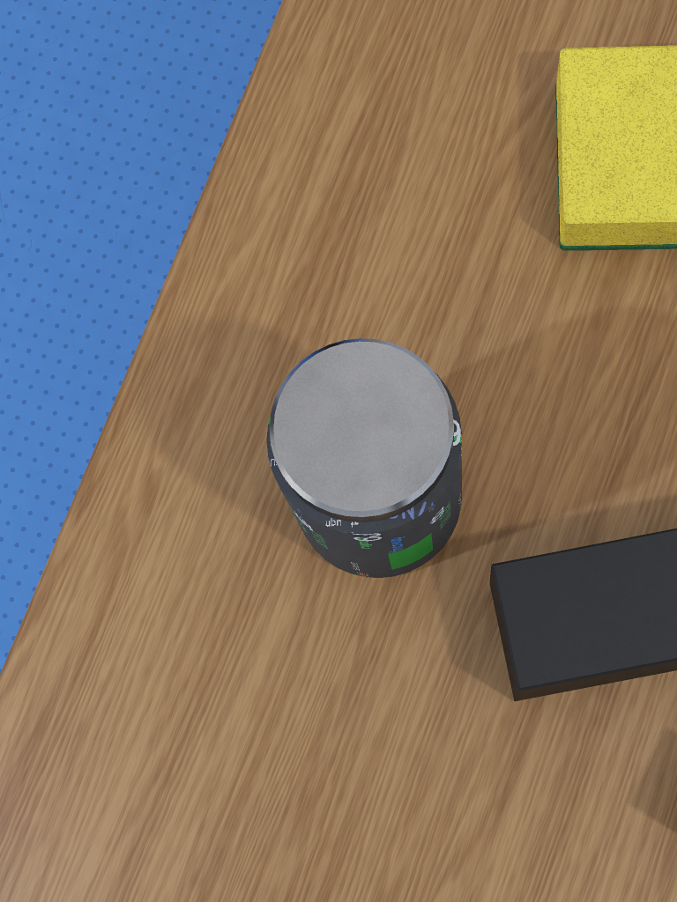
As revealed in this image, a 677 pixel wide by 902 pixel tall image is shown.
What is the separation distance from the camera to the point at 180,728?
2.516 ft

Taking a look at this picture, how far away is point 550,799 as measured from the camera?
746mm

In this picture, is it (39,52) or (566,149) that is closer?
(566,149)

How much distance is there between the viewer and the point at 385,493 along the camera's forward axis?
0.641 meters

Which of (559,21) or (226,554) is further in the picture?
(559,21)

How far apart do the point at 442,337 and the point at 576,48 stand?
15.9 centimetres

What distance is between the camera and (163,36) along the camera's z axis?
181.8 centimetres

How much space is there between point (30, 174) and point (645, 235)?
1139mm

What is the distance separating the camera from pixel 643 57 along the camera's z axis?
2.588ft

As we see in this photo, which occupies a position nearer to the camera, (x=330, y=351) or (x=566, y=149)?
(x=330, y=351)

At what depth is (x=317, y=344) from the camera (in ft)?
2.651

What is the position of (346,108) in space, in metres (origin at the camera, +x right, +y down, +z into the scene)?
(0.004, -0.181, 0.838)

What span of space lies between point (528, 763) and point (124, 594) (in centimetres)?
21.3

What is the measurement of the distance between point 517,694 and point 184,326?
10.08 inches

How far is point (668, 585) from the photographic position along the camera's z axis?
0.708 m

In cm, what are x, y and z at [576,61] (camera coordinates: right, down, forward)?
(11.9, -19.5, 79.1)

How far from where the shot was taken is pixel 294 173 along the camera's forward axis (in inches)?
32.73
